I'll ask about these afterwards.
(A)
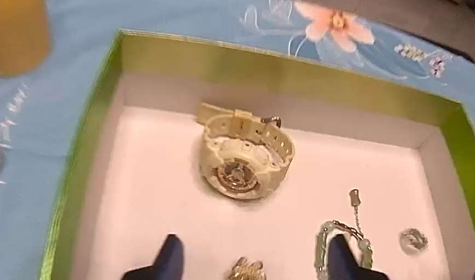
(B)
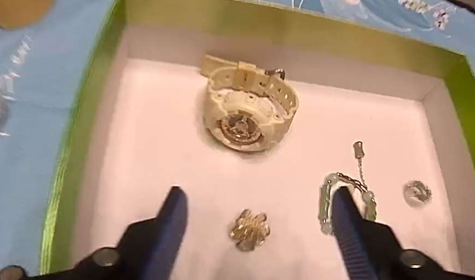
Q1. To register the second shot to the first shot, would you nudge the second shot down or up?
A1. Down

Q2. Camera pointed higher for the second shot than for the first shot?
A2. No

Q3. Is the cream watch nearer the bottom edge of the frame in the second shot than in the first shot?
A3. No

